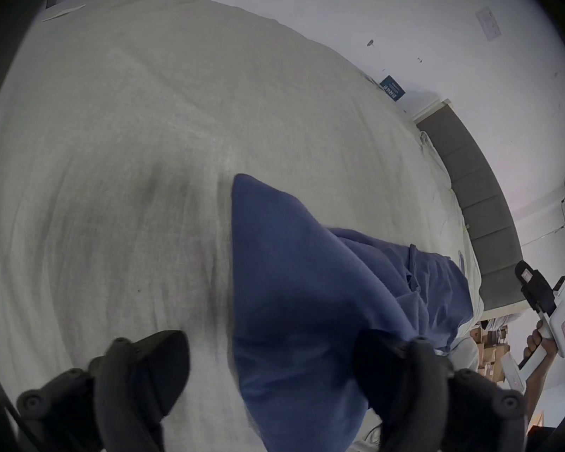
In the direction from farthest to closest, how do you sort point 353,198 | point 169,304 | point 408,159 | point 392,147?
point 408,159 → point 392,147 → point 353,198 → point 169,304

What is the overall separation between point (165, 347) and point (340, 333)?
3.82 inches

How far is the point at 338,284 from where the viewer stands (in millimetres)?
112

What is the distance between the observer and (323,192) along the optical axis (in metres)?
0.194

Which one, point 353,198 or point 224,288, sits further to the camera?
point 353,198

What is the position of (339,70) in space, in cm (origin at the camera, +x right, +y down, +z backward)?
(18.4, -49.8, -49.9)

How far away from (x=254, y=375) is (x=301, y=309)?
0.050 metres

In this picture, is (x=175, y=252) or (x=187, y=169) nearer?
(x=175, y=252)

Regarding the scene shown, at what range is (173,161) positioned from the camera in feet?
0.390

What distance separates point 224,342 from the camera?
0.325 feet

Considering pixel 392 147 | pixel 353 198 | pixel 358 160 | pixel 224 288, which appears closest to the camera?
pixel 224 288

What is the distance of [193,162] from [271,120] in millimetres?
105

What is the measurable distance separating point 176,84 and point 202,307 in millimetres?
194

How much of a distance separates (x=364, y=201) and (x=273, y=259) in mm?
169

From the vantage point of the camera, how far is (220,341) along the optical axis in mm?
98

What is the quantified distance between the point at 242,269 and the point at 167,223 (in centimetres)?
5.4

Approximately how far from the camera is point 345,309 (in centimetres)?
10.9

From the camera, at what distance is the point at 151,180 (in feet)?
0.350

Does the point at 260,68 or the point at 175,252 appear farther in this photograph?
the point at 260,68

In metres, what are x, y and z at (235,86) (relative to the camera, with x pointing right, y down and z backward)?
(-0.049, -0.155, -0.183)

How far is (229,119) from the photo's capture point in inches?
6.29

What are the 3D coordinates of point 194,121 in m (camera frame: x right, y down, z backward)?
(-0.070, -0.086, -0.139)

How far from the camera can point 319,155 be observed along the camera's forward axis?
215 mm
